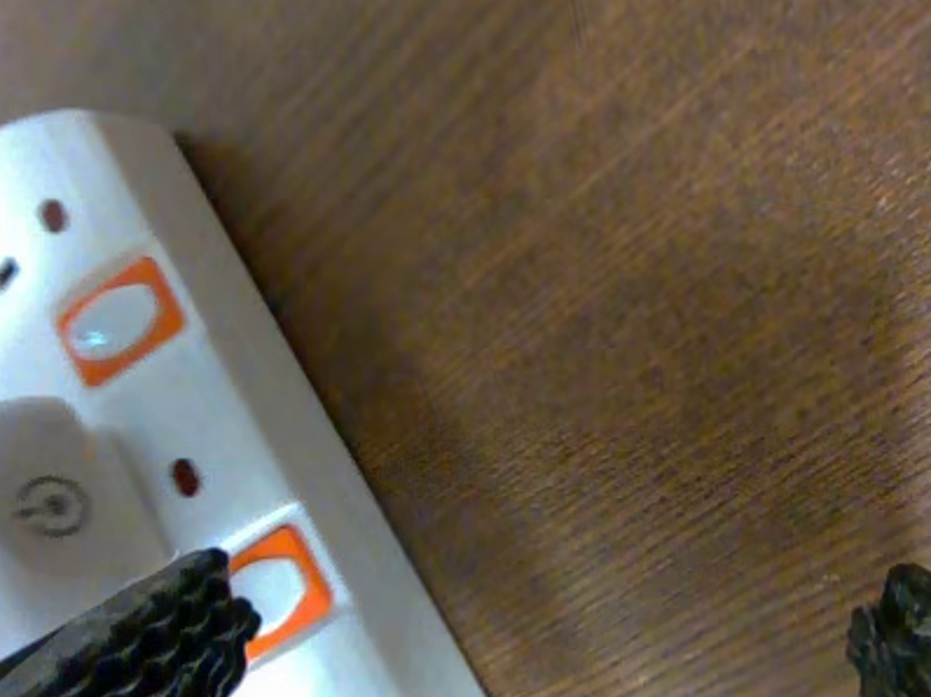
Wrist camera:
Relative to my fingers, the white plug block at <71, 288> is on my left.
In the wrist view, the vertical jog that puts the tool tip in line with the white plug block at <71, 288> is 1.9 centimetres up.
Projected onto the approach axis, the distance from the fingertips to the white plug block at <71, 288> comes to 5.4 centimetres.
